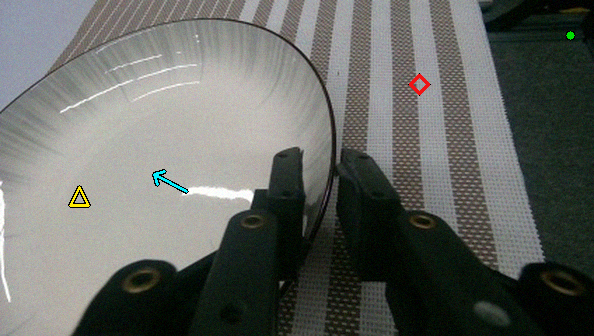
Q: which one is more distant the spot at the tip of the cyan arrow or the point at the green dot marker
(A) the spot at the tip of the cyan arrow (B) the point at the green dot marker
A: (B)
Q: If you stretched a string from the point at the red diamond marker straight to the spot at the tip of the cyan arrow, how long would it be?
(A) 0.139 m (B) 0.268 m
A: (A)
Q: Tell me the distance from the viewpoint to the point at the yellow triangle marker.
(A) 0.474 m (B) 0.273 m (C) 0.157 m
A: (C)
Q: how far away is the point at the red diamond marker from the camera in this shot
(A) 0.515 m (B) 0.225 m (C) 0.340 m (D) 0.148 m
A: (D)
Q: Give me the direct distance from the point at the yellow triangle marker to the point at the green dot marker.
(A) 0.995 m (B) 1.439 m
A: (B)
